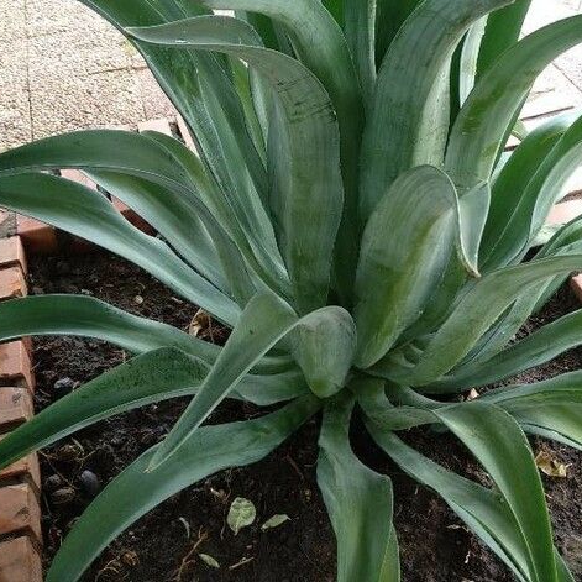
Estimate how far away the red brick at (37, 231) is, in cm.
160.6
